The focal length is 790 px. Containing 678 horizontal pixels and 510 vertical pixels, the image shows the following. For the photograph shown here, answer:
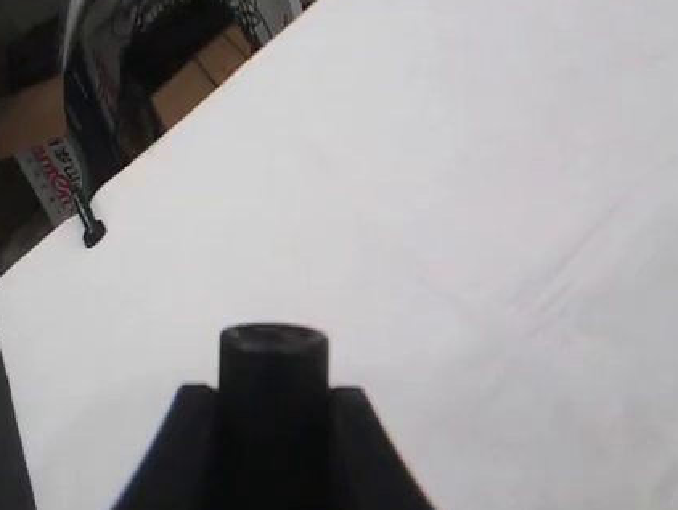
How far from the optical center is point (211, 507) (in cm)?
10.7

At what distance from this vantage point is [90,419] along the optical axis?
20.01 inches

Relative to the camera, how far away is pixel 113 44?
4.727 feet

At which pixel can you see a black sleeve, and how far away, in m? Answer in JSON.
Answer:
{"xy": [270, 364], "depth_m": 0.108}

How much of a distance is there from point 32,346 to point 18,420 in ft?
0.199

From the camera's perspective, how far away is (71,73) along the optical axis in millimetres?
1329

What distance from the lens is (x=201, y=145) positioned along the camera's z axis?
2.151 ft

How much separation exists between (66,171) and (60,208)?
67 millimetres

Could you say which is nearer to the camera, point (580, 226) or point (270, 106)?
point (580, 226)

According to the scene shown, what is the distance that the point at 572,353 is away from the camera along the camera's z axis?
0.428m

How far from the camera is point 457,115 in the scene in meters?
0.573

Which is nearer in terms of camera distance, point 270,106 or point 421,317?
point 421,317

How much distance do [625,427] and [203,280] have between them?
28.1 centimetres

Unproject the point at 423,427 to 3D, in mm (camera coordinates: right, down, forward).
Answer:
(43, 88, 429)

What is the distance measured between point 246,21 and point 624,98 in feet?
3.933

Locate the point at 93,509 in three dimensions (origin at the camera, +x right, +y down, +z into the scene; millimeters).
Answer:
(-140, 144, 465)

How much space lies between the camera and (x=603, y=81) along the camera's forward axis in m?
0.546
